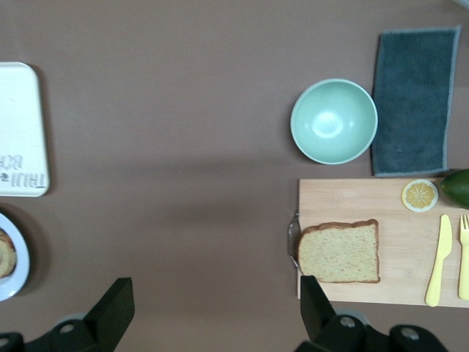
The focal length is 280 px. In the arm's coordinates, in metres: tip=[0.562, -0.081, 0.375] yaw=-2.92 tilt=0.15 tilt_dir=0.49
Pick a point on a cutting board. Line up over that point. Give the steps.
Cutting board: at (344, 201)
Where the gripper would land: (256, 178)
Offset right in the image ~ 0.159 m
Offset up in the image ~ -0.040 m
Image right, in the arm's axes = (cos(yaw), sin(yaw)) = (cos(-2.92), sin(-2.92)) = (-0.976, -0.220)
Image up, in the arm's axes = (-sin(yaw), cos(yaw)) = (0.220, -0.976)
Move = offset right * image right + offset up * image up = 0.159 * (-0.976, -0.220) + (-0.040) * (0.220, -0.976) = (-0.164, 0.004) m
Target = tip + move = (0.562, -0.081) + (-0.164, 0.004) = (0.398, -0.077) m
Distance to move = sqrt((-0.164)**2 + 0.004**2) = 0.164 m
Lined up to begin with (within 0.02 m)? 0.164 >= 0.02, so no
